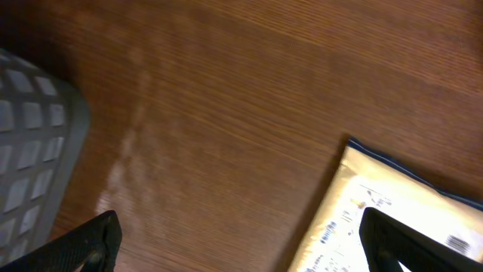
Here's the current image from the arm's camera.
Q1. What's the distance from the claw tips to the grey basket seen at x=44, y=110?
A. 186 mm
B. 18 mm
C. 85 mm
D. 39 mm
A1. A. 186 mm

